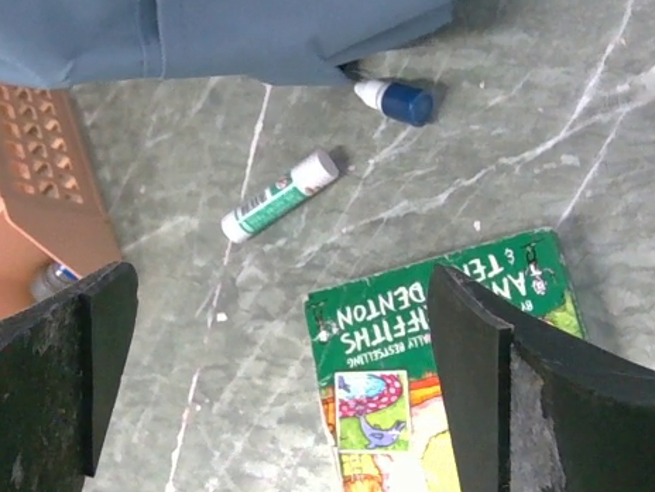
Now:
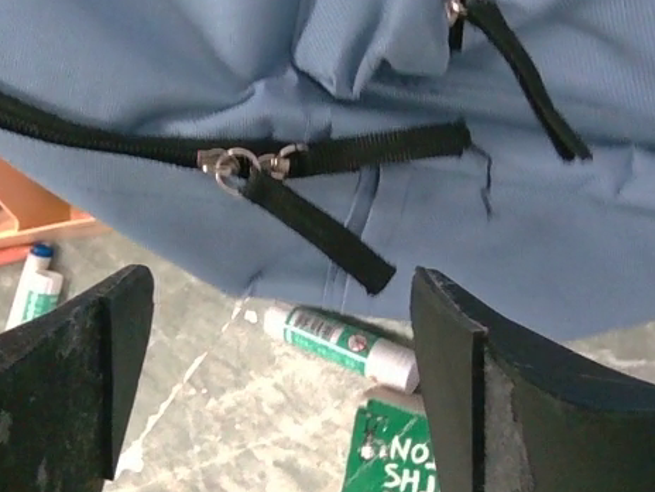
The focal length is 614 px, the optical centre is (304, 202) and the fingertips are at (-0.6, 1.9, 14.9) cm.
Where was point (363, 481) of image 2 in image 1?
[330, 360]
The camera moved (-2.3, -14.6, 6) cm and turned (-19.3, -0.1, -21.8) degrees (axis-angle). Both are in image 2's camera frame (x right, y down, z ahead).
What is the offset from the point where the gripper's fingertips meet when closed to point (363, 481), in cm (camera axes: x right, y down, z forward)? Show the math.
Same point in image 1: (330, 360)
Lens distortion: small
Without the rotation = (330, 360) rotated by (19.3, 0.1, 21.8) degrees = (310, 153)
Shift in y = 153 - 481 = -328 px
Pixels from centre = 153 - 202 = -49 px
Depth = (focal length · move down - pixels from centre · move ahead) / shift = (614 · (-14.6) - (-49) · 6) / (-328) = (-8964.4 - (-294)) / (-328) = -8670.4 / (-328) = 26.4 cm
Right of the camera = (x - centre x) · depth / focal length = (363 - 304) · 26.4 / 614 = 2.5 cm
Down from the camera = (y - centre y) · depth / focal length = (481 - 202) · 26.4 / 614 = 12.0 cm
From the fingertips = (right, down, depth) - fingertips = (2.5, 12.0, 26.4) - (-0.6, 1.9, 14.9) = (3.1, 10.1, 11.5) cm
Between the fingers? no
